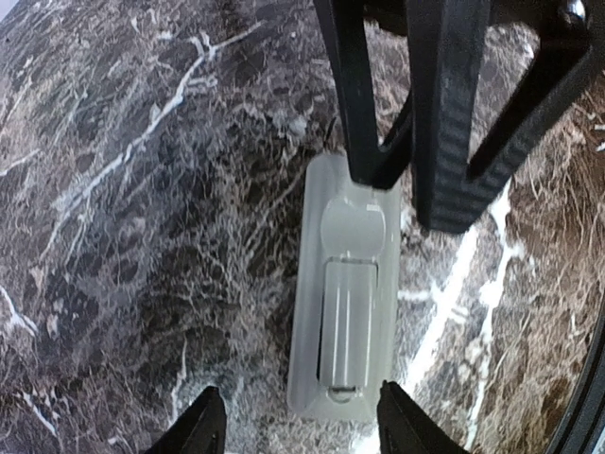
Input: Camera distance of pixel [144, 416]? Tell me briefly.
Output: The photo places pixel [144, 416] at a depth of 6.0 inches.
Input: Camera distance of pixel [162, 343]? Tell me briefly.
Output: The photo places pixel [162, 343] at a depth of 6.3 inches.
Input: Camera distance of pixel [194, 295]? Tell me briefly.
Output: The photo places pixel [194, 295] at a depth of 6.5 inches.
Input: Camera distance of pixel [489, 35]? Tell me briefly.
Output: The photo places pixel [489, 35] at a depth of 7.9 inches.
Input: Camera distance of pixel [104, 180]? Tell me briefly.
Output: The photo places pixel [104, 180] at a depth of 7.2 inches.
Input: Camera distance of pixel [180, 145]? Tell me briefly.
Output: The photo places pixel [180, 145] at a depth of 7.3 inches.
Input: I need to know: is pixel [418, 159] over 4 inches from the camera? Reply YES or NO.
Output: NO
